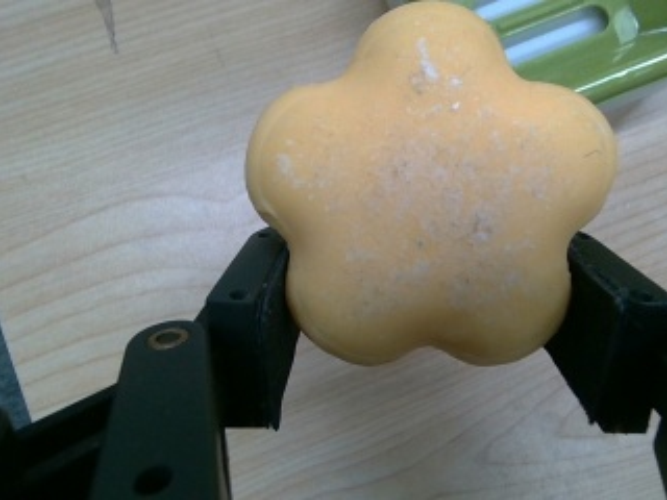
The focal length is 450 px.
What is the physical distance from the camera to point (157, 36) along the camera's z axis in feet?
0.555

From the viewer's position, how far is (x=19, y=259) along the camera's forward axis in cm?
17.1

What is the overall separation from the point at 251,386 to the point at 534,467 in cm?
12.5

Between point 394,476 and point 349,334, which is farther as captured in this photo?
point 394,476

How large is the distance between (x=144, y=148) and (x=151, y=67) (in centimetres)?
3.0

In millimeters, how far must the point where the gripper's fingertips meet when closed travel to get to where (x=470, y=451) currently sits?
80

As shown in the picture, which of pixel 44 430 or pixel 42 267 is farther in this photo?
pixel 42 267

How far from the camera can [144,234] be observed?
0.167 meters

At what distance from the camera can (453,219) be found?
73 millimetres

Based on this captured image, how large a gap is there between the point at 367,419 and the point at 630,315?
0.108 m

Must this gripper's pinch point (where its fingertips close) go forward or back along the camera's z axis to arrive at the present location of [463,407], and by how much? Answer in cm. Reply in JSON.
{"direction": "forward", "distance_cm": 4.2}

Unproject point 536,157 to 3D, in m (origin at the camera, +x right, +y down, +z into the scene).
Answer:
(0.033, -0.015, 0.071)

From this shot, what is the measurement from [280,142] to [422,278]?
3.3cm

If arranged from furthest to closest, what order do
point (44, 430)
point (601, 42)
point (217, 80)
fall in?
point (217, 80) > point (601, 42) > point (44, 430)

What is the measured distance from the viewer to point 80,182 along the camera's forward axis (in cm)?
17.0

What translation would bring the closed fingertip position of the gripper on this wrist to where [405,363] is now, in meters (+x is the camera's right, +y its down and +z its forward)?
(0.006, 0.032, 0.044)

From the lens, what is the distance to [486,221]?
0.240 feet

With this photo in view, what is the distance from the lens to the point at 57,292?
6.66 inches

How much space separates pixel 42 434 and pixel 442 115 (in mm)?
77

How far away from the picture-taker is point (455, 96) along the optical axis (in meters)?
0.073

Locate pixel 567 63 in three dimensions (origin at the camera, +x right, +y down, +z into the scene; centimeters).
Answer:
(7.5, -6.0, 13.8)

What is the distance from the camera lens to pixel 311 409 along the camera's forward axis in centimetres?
15.9

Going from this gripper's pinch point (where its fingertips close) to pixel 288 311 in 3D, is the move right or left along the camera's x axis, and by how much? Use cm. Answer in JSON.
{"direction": "left", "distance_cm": 2.8}

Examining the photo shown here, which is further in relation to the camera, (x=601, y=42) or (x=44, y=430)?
(x=601, y=42)

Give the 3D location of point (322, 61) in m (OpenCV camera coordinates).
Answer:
(-0.004, -0.068, 0.163)

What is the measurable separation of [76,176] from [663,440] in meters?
0.186

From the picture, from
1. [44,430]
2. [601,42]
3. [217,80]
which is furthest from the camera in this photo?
[217,80]
